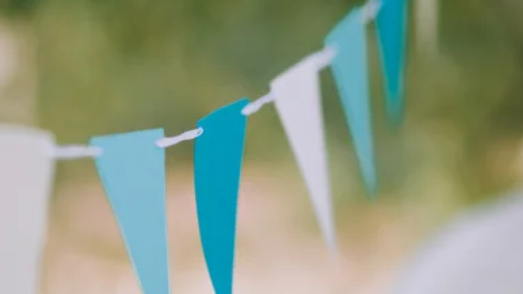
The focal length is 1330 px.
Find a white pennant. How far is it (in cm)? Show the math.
Position in the image: (306, 136)
Opposite edges: (293, 67), (332, 249)
Span in pixels = √((332 - 293)² + (249 - 67)²) = 186 px
Real span ≈ 13.9 cm
Depth = focal length × real span / span in pixels = 1330 × 13.9 / 186 = 99.4 cm
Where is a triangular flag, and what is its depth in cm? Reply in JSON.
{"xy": [142, 221], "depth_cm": 86.8}
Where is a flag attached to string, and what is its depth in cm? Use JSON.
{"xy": [11, 233], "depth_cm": 84.3}
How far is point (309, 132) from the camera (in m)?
0.983
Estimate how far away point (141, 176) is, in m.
0.875
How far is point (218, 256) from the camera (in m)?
0.883
